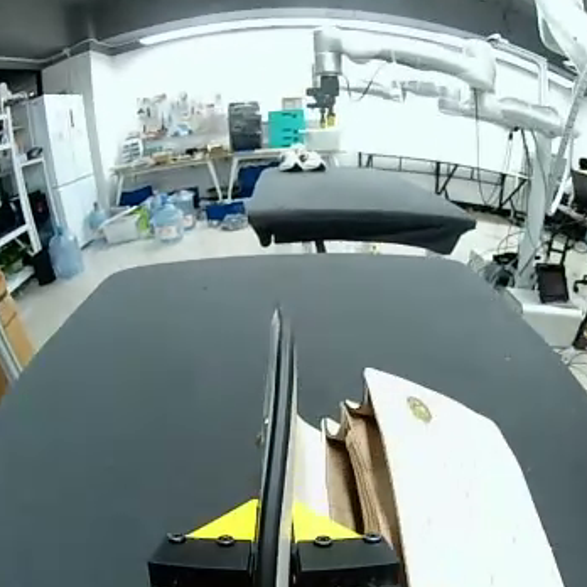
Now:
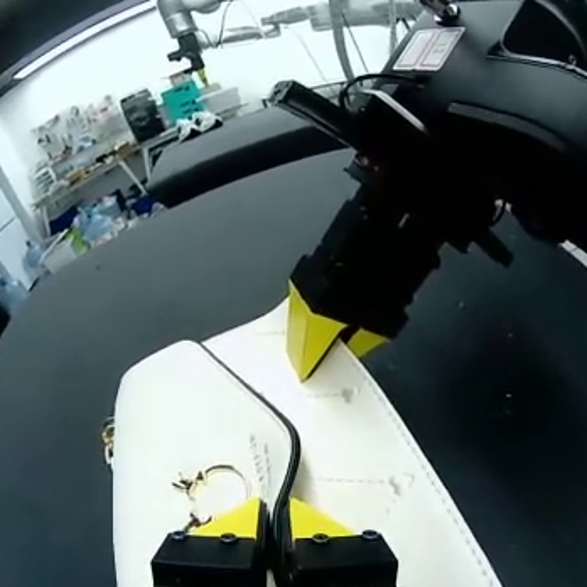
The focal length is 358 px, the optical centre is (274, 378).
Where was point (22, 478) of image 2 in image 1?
[104, 490]
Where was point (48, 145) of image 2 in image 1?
[146, 118]
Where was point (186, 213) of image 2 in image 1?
[298, 267]
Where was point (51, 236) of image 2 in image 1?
[119, 207]
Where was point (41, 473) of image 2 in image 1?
[132, 495]
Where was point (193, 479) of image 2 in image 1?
hidden
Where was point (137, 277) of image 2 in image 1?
[249, 321]
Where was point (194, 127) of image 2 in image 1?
[298, 162]
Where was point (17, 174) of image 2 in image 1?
[108, 134]
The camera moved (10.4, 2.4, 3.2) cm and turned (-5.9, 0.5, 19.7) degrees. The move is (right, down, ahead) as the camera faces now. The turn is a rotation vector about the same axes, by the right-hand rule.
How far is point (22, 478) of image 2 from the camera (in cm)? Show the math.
Match in image 1: (104, 490)
Lens distortion: too large to triangulate
Depth ≈ 23.8 cm
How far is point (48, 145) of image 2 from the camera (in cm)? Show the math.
Match in image 1: (146, 118)
Lens distortion: too large to triangulate
Depth ≈ 310.6 cm
